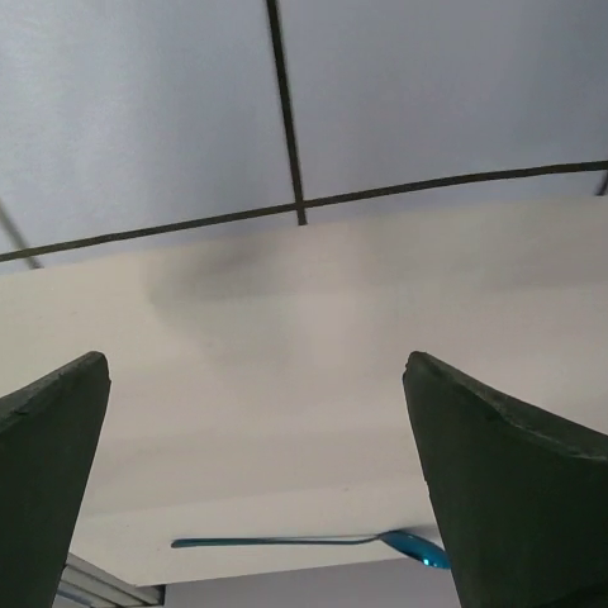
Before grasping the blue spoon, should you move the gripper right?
yes
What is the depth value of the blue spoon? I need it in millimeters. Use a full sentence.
The blue spoon sits 357mm from the camera.
